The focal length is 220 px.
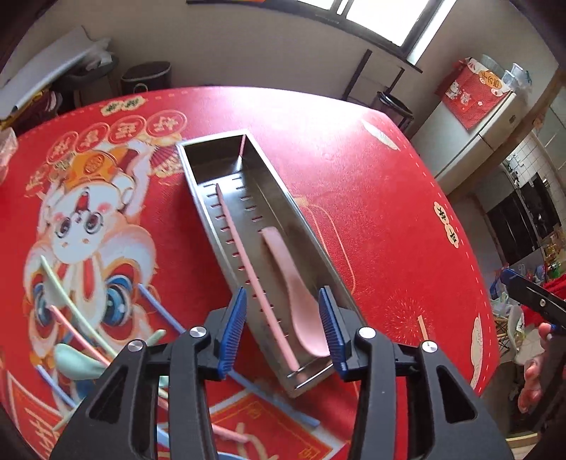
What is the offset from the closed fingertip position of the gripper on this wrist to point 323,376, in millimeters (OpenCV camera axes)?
(35, 80, 18)

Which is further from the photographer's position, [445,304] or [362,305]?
[445,304]

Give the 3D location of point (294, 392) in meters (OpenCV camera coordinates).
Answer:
(0.010, 0.121, 0.136)

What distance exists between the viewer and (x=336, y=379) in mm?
184

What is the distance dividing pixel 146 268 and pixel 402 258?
1.072ft

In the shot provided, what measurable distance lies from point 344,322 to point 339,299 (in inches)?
4.46

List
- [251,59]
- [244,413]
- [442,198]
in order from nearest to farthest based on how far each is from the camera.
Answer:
[244,413]
[442,198]
[251,59]

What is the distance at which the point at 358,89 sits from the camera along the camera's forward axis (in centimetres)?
115.7

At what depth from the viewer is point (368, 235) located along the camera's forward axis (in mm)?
284

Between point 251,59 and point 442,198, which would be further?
point 251,59

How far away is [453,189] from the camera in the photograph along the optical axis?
5.112 feet

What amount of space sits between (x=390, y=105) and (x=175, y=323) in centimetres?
131.1

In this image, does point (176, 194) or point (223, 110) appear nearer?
point (176, 194)

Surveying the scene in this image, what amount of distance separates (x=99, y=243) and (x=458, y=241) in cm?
61.7

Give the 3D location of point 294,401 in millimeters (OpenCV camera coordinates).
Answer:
(13, 159, 165)

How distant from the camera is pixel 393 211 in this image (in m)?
0.327

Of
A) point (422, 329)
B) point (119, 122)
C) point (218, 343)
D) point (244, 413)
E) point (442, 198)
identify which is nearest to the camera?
point (218, 343)

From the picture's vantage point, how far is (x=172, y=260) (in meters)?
0.198

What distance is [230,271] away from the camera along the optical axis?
171 mm

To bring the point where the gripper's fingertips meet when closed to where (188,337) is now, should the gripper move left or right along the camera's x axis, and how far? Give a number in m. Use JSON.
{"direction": "left", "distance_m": 0.037}

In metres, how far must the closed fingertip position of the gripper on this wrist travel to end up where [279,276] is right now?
0.092

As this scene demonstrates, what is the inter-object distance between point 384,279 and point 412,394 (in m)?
0.224

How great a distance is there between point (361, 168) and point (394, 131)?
28.7 cm

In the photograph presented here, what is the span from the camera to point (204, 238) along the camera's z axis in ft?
0.719

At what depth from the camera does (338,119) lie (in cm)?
42.6

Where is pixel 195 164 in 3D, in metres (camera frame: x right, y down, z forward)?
(-0.110, -0.091, 0.254)

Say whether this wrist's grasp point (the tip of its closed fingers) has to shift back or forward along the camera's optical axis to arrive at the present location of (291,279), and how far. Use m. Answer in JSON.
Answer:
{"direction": "forward", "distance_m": 0.090}
